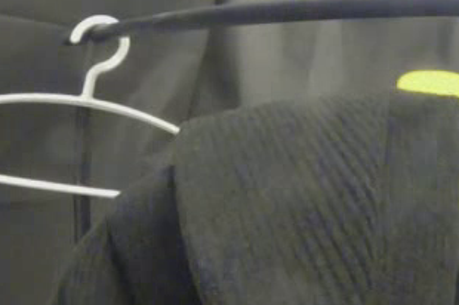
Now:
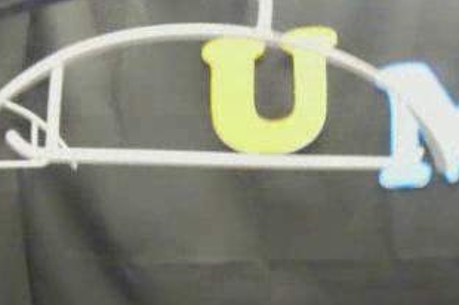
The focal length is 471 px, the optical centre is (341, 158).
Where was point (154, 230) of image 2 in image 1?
hidden
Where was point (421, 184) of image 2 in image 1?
out of view
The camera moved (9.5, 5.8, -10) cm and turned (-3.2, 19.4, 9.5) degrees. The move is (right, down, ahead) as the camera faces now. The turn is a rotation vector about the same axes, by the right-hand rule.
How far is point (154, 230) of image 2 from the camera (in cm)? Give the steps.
Match in image 1: hidden, so can't triangulate
Depth by eye ≈ 101.2 cm
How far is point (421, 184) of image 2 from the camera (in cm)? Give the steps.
Match in image 1: out of view, so can't triangulate
Depth by eye ≈ 101.8 cm
